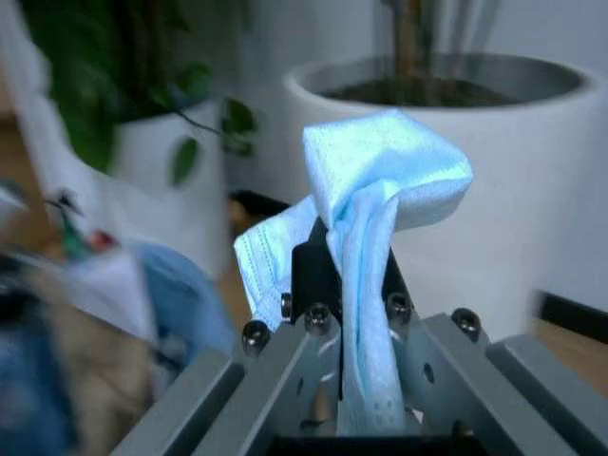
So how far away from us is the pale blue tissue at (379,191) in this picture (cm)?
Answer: approximately 11.8cm
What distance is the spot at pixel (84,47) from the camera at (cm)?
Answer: approximately 55.9cm
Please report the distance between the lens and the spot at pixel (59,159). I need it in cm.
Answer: approximately 99.4cm
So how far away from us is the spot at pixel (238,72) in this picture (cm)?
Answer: approximately 112.8cm
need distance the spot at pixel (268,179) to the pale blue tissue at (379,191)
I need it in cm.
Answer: approximately 111.1cm
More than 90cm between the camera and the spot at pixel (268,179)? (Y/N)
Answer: Y
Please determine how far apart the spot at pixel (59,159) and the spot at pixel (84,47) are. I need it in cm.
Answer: approximately 59.1cm
